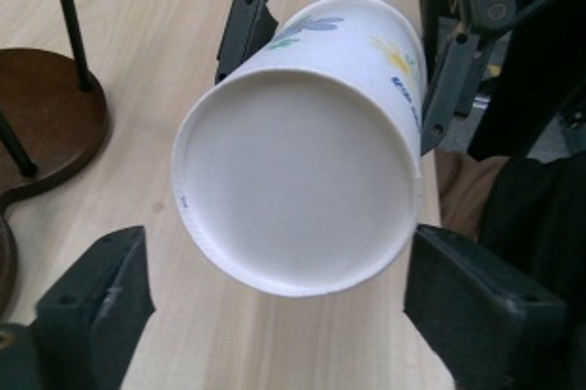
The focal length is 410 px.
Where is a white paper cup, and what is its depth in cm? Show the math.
Pixel: (298, 183)
Edge pixels: (176, 143), (419, 152)
Size in pixels = sqrt((419 - 176)^2 + (152 - 143)^2) = 243 px
Actual size ≈ 5.1 cm
Distance from the camera = focal length * actual size / size in pixels = 410 * 5.1 / 243 = 8.6 cm
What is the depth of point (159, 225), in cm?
20.7
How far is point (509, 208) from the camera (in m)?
0.291
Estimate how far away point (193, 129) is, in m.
0.090
